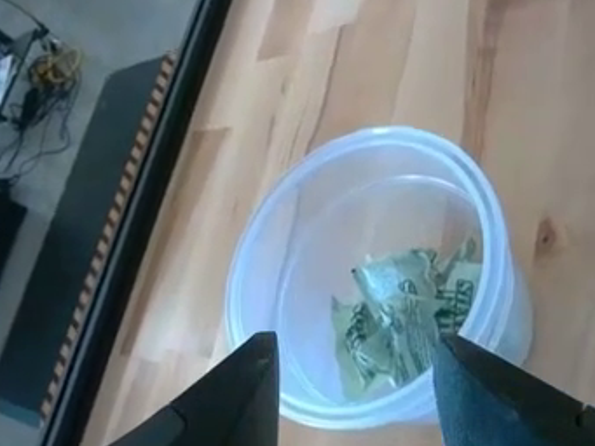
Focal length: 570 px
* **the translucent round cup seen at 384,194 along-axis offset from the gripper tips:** 12 centimeters
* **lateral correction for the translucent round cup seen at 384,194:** Right
